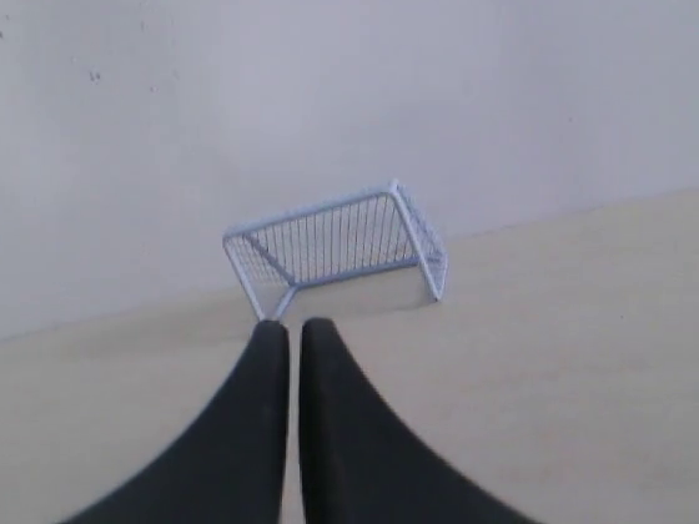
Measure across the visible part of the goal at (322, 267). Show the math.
Actual size ≈ 22.0 cm
Edges: (244, 290), (436, 234)
Size in pixels = √((436 − 244)² + (290 − 234)²) = 200 px
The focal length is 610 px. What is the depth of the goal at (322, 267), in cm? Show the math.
Depth = focal length × actual size / size in pixels = 610 × 22.0 / 200 = 67.1 cm
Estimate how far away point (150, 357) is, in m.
0.771
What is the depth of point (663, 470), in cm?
35.1
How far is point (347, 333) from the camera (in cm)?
63.1
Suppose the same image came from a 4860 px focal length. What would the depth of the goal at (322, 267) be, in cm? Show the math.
Depth = focal length × actual size / size in pixels = 4860 × 22.0 / 200 = 534.6 cm
